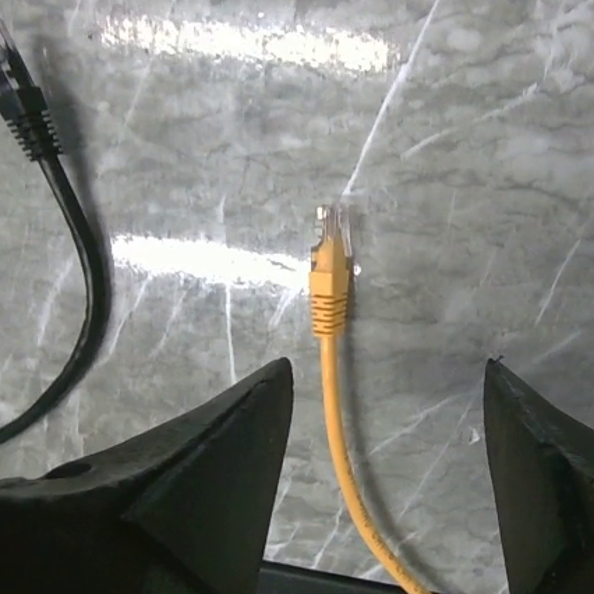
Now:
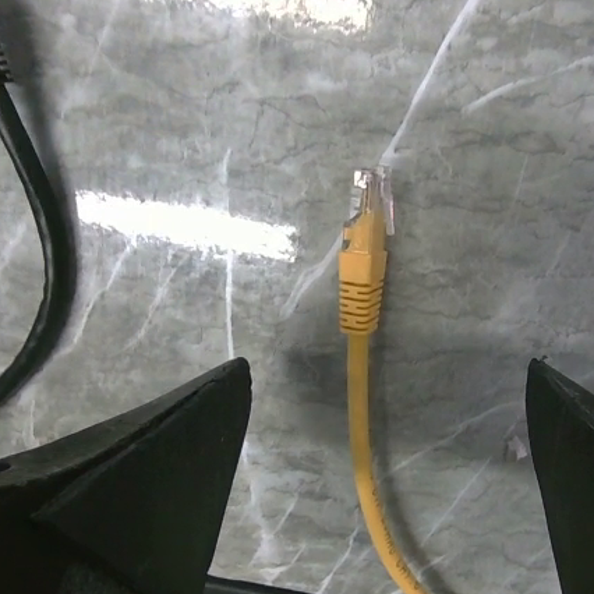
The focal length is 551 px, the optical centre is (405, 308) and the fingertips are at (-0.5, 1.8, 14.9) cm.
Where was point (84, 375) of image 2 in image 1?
[117, 380]
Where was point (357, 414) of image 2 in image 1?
[332, 408]
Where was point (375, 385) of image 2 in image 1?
[347, 382]
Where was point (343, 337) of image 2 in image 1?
[317, 341]
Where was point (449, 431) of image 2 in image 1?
[412, 420]
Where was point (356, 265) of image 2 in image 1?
[322, 281]
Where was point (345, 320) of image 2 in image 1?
[315, 325]
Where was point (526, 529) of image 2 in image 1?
[485, 506]
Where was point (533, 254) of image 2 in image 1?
[468, 268]
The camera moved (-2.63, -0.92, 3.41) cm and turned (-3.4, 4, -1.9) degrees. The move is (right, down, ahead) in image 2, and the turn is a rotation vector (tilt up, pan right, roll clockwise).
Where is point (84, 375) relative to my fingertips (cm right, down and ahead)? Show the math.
Match in image 1: (117, 380)
Lens distortion: small
With the camera's turn undone = (117, 380) rotated by (3.4, -4, 1.9) degrees = (66, 339)
Parallax in y = 339 - 375 = -36 px
Pixels from centre = 339 - 308 = 31 px
Depth = (focal length × move down - pixels from centre × move ahead) / parallax = (551 × (-0.92) - 31 × 3.41) / (-36) = (-506.92 - 105.71) / (-36) = -612.63 / (-36) = 17.0 cm
Right of the camera = (x - centre x) × depth / focal length = (84 - 405) × 17.0 / 551 = -9.9 cm
Down from the camera = (y - centre y) × depth / focal length = (375 - 308) × 17.0 / 551 = 2.1 cm
From the fingertips = (right, down, depth) - fingertips = (-9.9, 2.1, 17.0) - (-0.5, 1.8, 14.9) = (-9.4, 0.3, 2.1) cm
Between the fingers? no
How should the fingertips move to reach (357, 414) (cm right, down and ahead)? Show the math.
Match in image 1: (332, 408)
Lens distortion: small
With the camera's turn undone = (332, 408) rotated by (3.4, -4, 1.9) degrees = (290, 372)
Parallax in x = 290 - 357 = -67 px
Pixels from centre = 290 - 405 = -115 px
Depth = (focal length × move right - pixels from centre × move ahead) / parallax = (551 × (-2.63) - (-115) × 3.41) / (-67) = (-1449.13 - (-392.15)) / (-67) = -1056.98 / (-67) = 15.8 cm
Right of the camera = (x - centre x) × depth / focal length = (357 - 405) × 15.8 / 551 = -1.4 cm
Down from the camera = (y - centre y) × depth / focal length = (414 - 308) × 15.8 / 551 = 3.0 cm
From the fingertips = (right, down, depth) - fingertips = (-1.4, 3.0, 15.8) - (-0.5, 1.8, 14.9) = (-0.9, 1.2, 0.9) cm
Between the fingers? maybe
